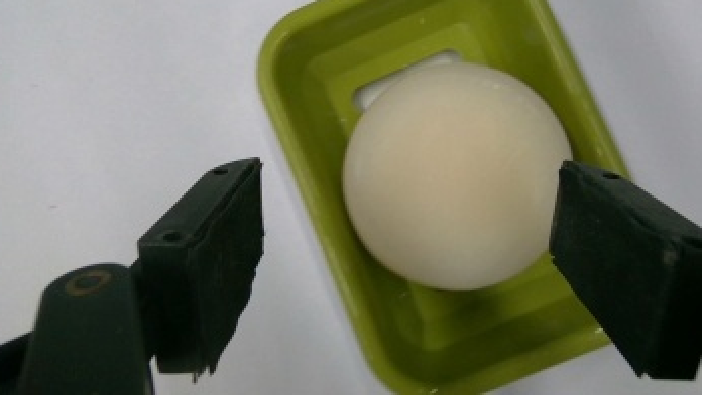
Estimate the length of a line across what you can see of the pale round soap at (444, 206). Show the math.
Actual span ~ 6.7 cm
Edges: (424, 286), (481, 65)
Span in pixels = sqrt((481 - 424)**2 + (286 - 65)**2) = 228 px
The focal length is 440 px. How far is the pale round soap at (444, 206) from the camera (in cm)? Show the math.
Depth = focal length * actual span / span in pixels = 440 * 6.7 / 228 = 12.9 cm
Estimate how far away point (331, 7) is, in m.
0.137
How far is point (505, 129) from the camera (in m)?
0.124
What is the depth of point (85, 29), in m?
0.186
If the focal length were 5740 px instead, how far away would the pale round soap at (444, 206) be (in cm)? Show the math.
Depth = focal length * actual span / span in pixels = 5740 * 6.7 / 228 = 168.7 cm
